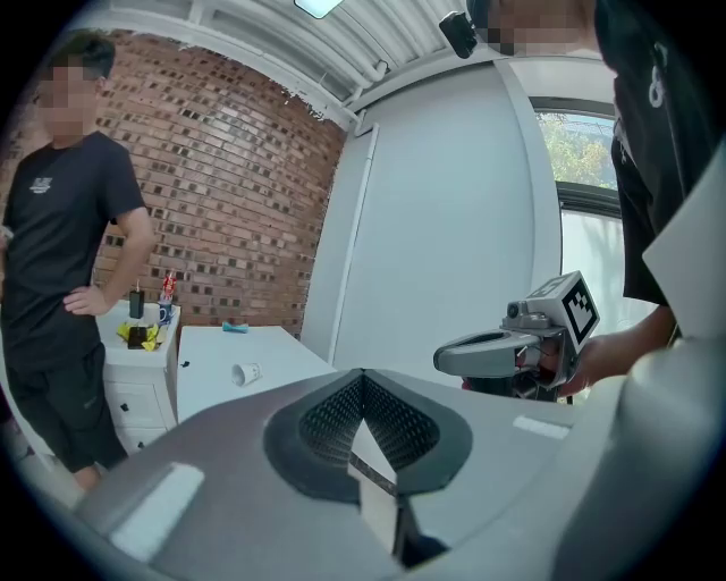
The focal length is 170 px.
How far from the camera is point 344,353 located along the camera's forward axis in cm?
99.0

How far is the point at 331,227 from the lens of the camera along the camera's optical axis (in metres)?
1.219

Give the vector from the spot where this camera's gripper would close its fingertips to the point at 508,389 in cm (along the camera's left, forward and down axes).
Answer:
(-18.0, 5.3, 8.0)

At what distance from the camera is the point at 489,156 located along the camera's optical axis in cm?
56.6

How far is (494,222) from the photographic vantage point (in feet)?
1.849

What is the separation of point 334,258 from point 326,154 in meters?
0.893

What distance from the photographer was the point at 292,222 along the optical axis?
1.117 meters

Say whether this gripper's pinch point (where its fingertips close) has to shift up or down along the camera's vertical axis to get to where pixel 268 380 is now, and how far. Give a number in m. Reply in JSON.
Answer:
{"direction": "down", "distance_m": 0.280}

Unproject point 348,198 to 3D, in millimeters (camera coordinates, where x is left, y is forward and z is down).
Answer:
(106, 1137, -640)

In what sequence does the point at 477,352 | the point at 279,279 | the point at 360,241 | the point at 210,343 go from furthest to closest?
the point at 279,279 > the point at 360,241 > the point at 210,343 > the point at 477,352

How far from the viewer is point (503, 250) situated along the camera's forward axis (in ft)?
1.768

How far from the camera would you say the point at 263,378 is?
0.526m

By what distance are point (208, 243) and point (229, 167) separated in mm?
471

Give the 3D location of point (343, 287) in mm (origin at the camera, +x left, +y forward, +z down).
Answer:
(125, 1031, 0)

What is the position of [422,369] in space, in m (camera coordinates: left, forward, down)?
(-0.257, 0.687, 0.359)

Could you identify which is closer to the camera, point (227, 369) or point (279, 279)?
point (227, 369)

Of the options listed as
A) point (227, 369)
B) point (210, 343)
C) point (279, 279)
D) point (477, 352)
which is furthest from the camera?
point (279, 279)

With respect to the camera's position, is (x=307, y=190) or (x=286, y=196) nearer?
(x=286, y=196)

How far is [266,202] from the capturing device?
95.4cm

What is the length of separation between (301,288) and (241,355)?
2.341 feet

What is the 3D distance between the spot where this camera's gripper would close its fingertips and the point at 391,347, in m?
0.738

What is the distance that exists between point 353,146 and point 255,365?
1.637 metres

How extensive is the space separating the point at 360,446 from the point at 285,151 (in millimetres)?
1598

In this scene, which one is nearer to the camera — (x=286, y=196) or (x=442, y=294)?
(x=442, y=294)

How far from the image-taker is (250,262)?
3.146 feet

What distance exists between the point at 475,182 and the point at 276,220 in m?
1.163

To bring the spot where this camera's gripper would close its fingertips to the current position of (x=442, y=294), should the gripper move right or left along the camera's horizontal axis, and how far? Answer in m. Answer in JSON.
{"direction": "right", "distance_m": 0.323}
